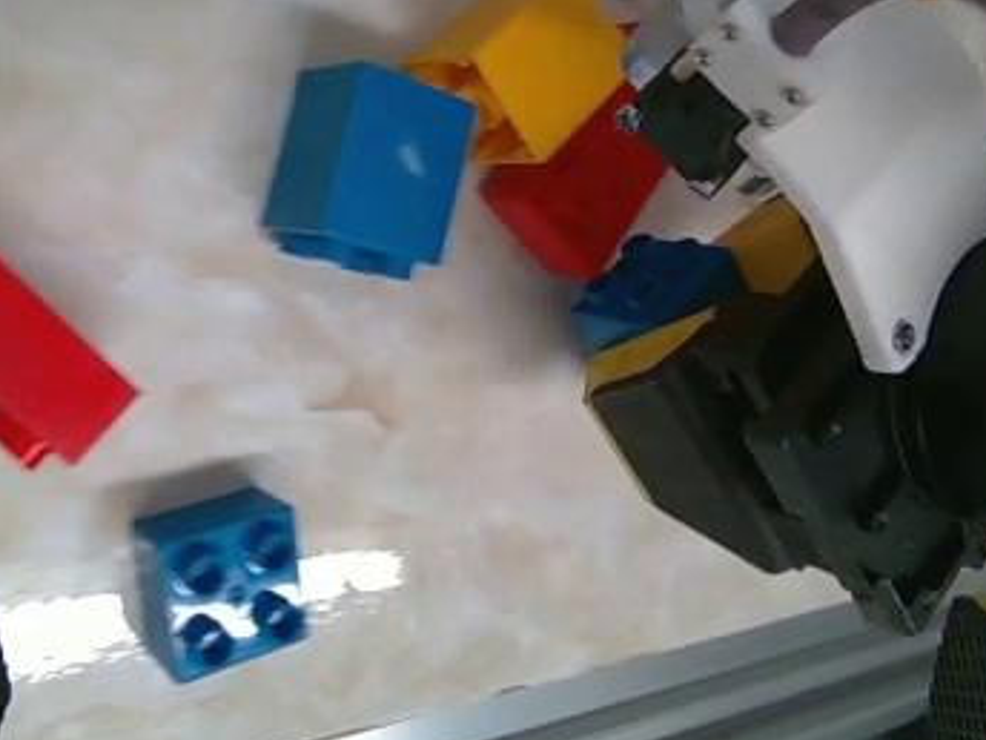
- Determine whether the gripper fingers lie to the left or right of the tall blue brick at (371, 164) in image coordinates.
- right
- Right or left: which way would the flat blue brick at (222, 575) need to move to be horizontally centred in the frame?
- right
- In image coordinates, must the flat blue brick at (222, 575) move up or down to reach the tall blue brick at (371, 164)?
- up
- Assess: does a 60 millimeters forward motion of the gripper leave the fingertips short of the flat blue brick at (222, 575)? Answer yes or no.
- yes
